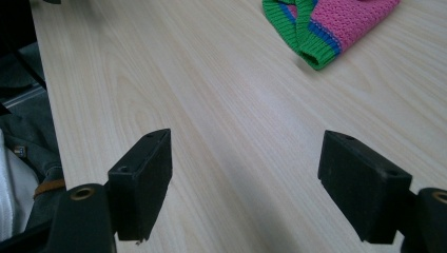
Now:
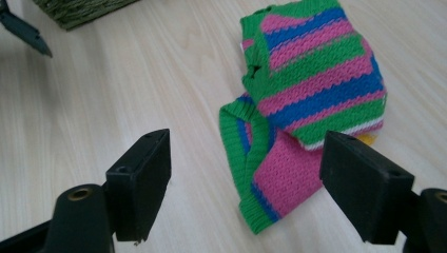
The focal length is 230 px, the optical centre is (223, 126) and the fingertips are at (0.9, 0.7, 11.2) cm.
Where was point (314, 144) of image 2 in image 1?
out of view
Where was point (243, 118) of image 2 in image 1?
[284, 1]
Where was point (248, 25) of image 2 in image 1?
out of view
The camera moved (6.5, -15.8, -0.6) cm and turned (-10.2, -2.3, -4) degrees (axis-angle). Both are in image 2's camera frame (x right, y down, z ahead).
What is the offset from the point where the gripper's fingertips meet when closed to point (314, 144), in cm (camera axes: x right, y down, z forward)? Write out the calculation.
In image 1: out of view, so can't triangulate
Depth: about 16.7 cm
Right of the camera = (x - centre x) * depth / focal length = (314 - 223) * 16.7 / 230 = 6.6 cm
Down from the camera = (y - centre y) * depth / focal length = (144 - 126) * 16.7 / 230 = 1.3 cm
Offset = (right, down, depth) - fingertips = (6.6, 1.3, 16.7) - (0.9, 0.7, 11.2) = (5.7, 0.6, 5.5) cm
If I closed now, would that point be between the fingertips? no
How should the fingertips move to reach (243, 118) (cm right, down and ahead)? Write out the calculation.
In image 1: (284, 1)
Lens distortion: small
Corrected for the turn = (284, 1) rotated by (10.2, 2.3, 4) degrees = (314, -55)
Shift in y = -55 - 118 = -173 px
Pixels from centre = -55 - 126 = -181 px
Depth = (focal length * move down - pixels from centre * move ahead) / shift = (230 * (-15.8) - (-181) * (-0.6)) / (-173) = (-3634 - 108.6) / (-173) = -3742.6 / (-173) = 21.6 cm
Right of the camera = (x - centre x) * depth / focal length = (243 - 223) * 21.6 / 230 = 1.9 cm
Down from the camera = (y - centre y) * depth / focal length = (118 - 126) * 21.6 / 230 = -0.8 cm
Offset = (right, down, depth) - fingertips = (1.9, -0.8, 21.6) - (0.9, 0.7, 11.2) = (1.0, -1.5, 10.4) cm
If I closed now, would that point be between the fingertips? no
